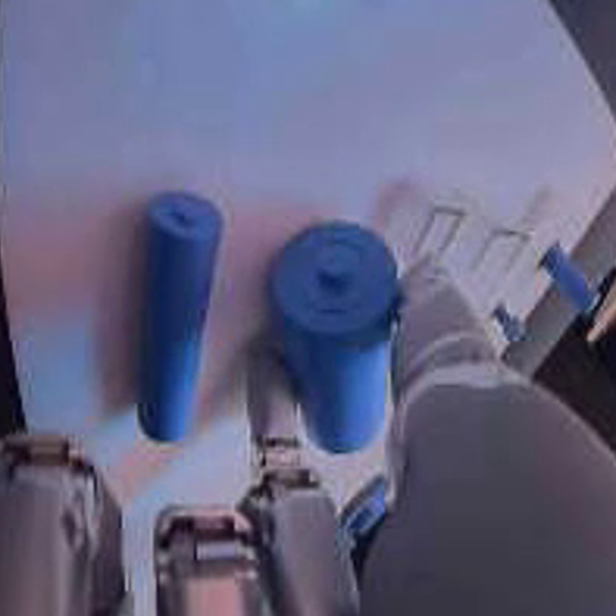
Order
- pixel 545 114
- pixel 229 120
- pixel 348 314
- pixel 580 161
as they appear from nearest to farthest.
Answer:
pixel 229 120 < pixel 348 314 < pixel 545 114 < pixel 580 161

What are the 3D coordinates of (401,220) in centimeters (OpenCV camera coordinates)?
(3.1, -2.4, 14.0)

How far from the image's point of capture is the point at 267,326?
0.13 meters

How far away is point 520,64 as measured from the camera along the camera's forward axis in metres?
0.13

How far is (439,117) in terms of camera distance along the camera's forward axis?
0.412 feet

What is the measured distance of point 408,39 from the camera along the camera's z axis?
0.10 metres

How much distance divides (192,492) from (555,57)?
7.44 inches

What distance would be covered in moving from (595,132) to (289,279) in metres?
0.19

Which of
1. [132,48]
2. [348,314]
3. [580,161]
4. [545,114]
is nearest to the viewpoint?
[132,48]

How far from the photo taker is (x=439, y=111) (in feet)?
0.41

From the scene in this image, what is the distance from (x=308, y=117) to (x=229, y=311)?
0.151 ft

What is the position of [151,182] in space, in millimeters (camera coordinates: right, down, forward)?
(-31, -21, 83)

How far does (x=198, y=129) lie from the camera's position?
0.275 ft

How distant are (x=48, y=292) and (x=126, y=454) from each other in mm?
53

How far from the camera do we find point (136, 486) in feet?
0.41

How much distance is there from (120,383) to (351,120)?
0.08 m

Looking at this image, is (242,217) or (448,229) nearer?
(242,217)

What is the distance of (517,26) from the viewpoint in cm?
11.8

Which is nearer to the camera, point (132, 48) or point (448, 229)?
point (132, 48)

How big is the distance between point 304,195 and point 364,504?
10.14 inches

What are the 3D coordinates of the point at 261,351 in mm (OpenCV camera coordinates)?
(-15, 11, 133)

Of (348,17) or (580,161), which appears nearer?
(348,17)

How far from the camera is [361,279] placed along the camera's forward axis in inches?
4.68
